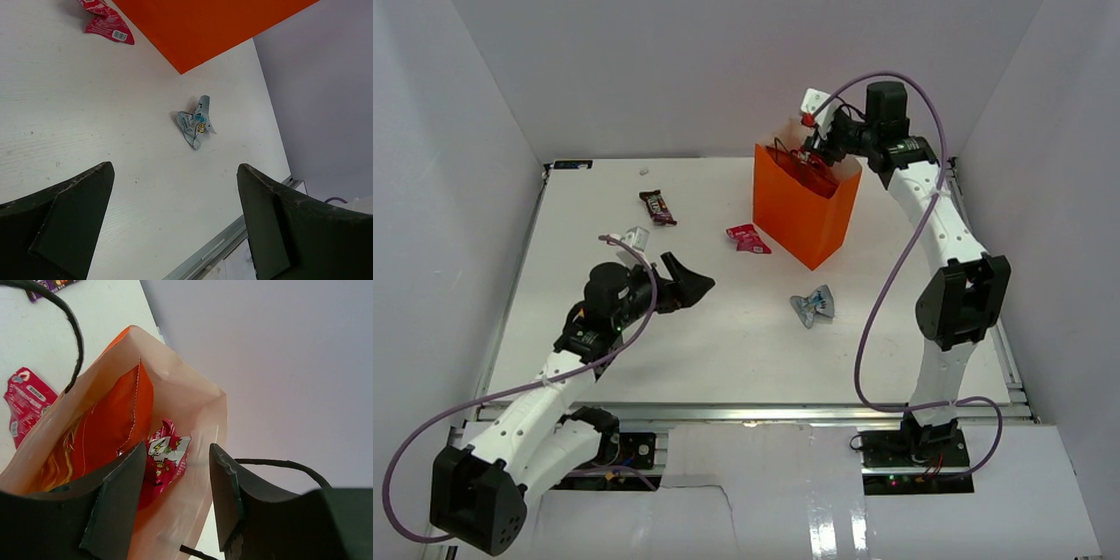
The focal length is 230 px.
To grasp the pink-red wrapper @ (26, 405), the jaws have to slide left.
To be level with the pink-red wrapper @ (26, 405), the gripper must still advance 14.6 cm.
